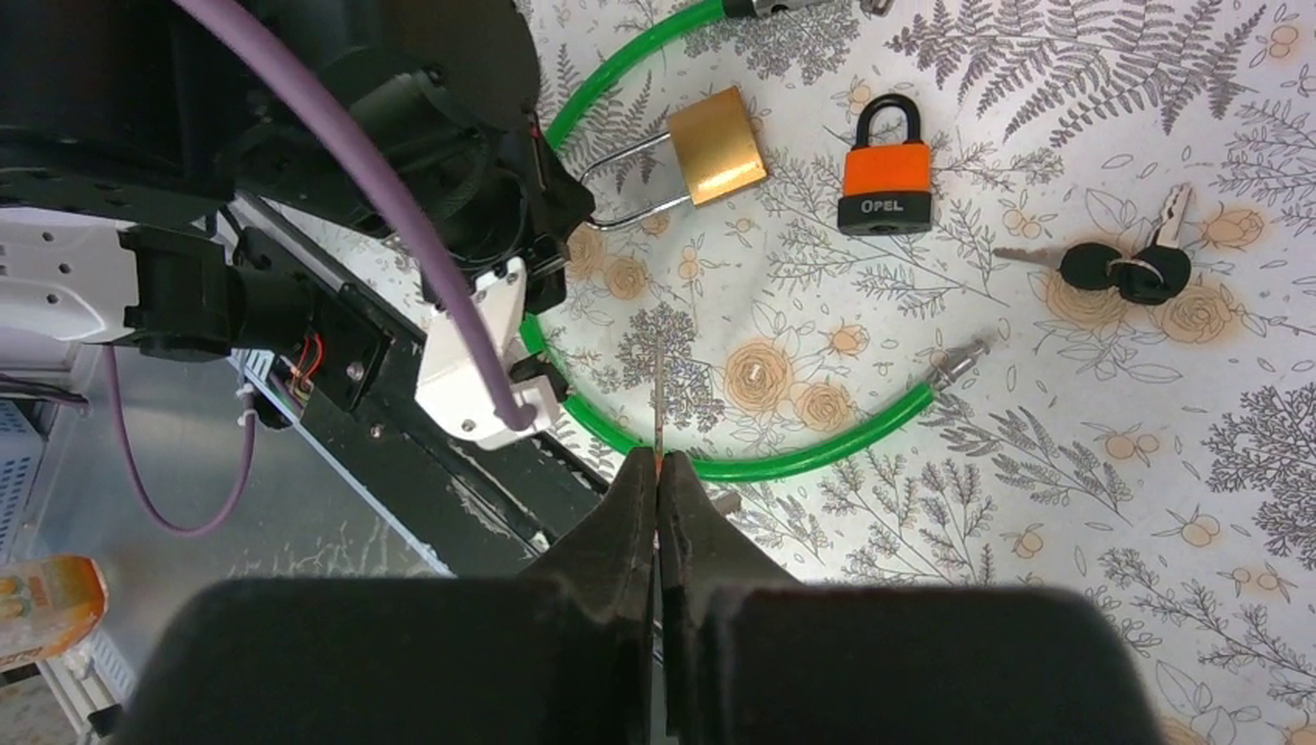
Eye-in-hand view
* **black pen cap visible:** no
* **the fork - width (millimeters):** not in view
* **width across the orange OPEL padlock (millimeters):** 42
